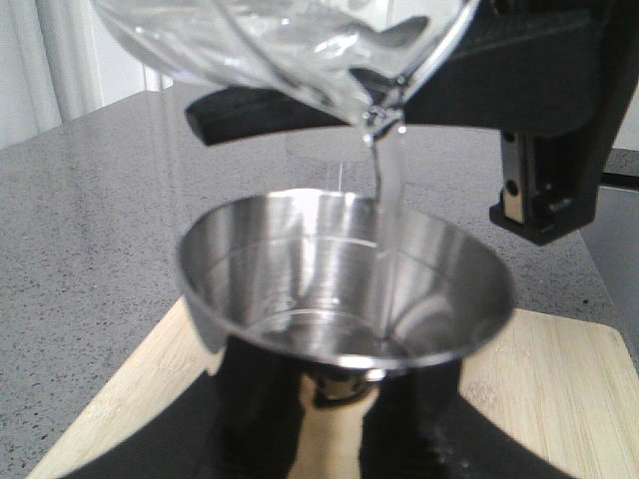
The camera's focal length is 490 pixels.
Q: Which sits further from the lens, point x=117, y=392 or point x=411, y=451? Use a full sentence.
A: Of point x=411, y=451 and point x=117, y=392, the more remote from the camera is point x=117, y=392.
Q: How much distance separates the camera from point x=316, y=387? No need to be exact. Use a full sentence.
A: The distance from the camera to point x=316, y=387 comes out to 0.07 meters.
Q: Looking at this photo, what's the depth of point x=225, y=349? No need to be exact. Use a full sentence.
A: The z-distance from the camera to point x=225, y=349 is 0.07 meters.
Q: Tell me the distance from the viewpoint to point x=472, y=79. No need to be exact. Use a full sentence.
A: The camera is separated from point x=472, y=79 by 0.08 meters.
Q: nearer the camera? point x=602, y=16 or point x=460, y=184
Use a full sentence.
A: Depth-wise, of point x=602, y=16 and point x=460, y=184, the nearer is point x=602, y=16.
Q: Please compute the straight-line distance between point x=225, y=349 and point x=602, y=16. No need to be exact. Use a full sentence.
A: The vector from point x=225, y=349 to point x=602, y=16 has a length of 0.08 meters.
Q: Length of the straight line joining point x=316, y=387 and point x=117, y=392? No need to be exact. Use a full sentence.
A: distance from point x=316, y=387 to point x=117, y=392 is roughly 0.22 meters
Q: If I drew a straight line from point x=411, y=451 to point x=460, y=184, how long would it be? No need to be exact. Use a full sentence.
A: From point x=411, y=451 to point x=460, y=184 it is 0.52 meters.
